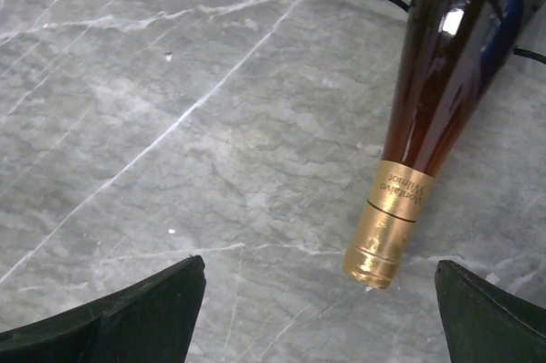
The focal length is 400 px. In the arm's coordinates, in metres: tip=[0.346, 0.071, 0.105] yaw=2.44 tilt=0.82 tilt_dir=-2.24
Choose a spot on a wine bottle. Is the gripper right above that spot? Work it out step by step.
Wine bottle: pixel (461, 36)
Spot straight below the gripper: (331, 239)
Error right in the image ≈ 0.064 m
Error up in the image ≈ 0.100 m
Image right, in the arm's axes = (cos(yaw), sin(yaw)) = (cos(2.44), sin(2.44)) = (-0.764, 0.645)
Image up, in the arm's axes = (-sin(yaw), cos(yaw)) = (-0.645, -0.764)
Move = error right * image right + error up * image up = 0.064 * (-0.764, 0.645) + 0.100 * (-0.645, -0.764) = (-0.113, -0.035) m
Target = tip + move = (0.346, 0.071) + (-0.113, -0.035) = (0.233, 0.036) m
Length of the move = sqrt((-0.113)^2 + (-0.035)^2) = 0.118 m
Lined up (within 0.02 m)? 0.118 >= 0.02, so no
